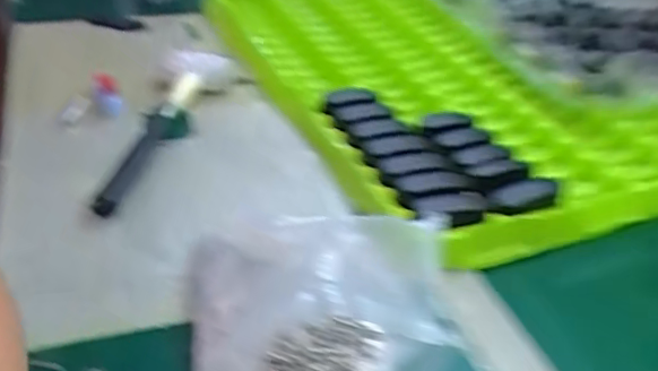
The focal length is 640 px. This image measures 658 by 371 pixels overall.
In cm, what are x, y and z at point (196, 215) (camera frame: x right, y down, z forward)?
(-10.5, 2.4, 50.6)

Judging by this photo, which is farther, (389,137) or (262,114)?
(262,114)

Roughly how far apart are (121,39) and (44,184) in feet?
0.977

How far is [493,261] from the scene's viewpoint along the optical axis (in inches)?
20.09

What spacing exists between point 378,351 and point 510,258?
15.5 cm

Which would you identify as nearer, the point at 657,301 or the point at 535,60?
the point at 657,301

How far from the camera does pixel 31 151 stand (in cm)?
56.2

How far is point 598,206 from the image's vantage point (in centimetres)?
54.5

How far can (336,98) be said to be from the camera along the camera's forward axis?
637 millimetres

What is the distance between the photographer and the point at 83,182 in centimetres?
53.8

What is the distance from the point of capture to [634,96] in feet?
2.165

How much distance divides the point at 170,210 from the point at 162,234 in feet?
0.104

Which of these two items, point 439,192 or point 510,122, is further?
point 510,122

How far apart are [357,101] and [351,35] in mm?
196

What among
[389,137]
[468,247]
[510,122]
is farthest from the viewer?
[510,122]

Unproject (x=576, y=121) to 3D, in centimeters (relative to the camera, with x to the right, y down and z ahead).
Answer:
(26.6, -6.9, 69.2)

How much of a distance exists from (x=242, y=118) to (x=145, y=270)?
22.8 centimetres

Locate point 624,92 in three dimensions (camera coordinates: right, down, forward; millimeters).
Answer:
(296, -93, 643)

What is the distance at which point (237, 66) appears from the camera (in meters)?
0.720

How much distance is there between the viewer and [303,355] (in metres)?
0.403

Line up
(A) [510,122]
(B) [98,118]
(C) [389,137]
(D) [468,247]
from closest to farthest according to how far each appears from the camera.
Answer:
1. (D) [468,247]
2. (C) [389,137]
3. (B) [98,118]
4. (A) [510,122]

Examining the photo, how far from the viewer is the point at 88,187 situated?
0.535m

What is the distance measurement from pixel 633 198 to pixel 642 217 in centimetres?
2.1
